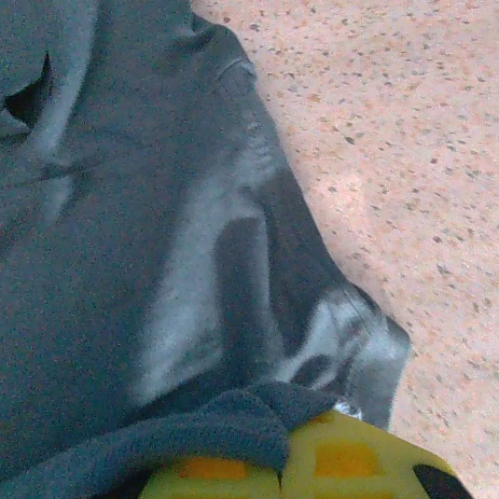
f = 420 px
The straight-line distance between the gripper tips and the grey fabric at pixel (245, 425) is 0.7 in.
